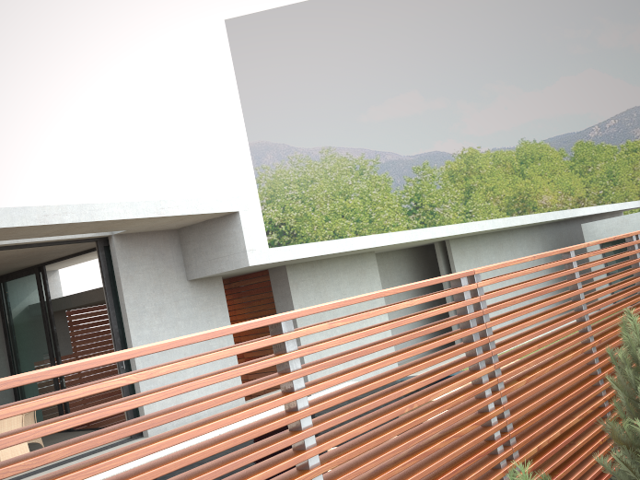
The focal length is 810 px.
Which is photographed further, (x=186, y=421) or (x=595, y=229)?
(x=595, y=229)

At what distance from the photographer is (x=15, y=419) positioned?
39.3 feet

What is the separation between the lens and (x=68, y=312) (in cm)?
1832

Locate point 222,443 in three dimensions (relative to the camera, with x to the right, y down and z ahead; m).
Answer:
(-0.38, 0.79, 3.16)

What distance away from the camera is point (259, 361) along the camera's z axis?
3445 mm

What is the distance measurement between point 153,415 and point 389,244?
14.0 metres

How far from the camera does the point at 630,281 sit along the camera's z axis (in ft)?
24.6

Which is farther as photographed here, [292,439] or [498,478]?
[498,478]

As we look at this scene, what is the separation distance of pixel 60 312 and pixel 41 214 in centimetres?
780

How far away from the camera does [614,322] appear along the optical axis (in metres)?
6.94

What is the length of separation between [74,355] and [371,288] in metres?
6.86

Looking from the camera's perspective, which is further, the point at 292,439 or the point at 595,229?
the point at 595,229

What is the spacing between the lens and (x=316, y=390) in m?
3.67

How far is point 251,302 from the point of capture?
56.9 feet

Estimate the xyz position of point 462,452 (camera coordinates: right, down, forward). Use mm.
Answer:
(792, 1181, 4569)

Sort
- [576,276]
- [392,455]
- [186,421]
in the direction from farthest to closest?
[186,421] → [576,276] → [392,455]

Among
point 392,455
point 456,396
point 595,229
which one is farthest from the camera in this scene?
point 595,229

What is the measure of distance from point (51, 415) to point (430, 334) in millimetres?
11159

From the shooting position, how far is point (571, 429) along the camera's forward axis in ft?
19.6

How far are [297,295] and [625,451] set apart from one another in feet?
38.9

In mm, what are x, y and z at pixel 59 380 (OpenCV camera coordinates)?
(-5014, 2711, 15650)

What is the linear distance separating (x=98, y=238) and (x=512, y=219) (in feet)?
40.6

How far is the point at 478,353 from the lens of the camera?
5.01 metres
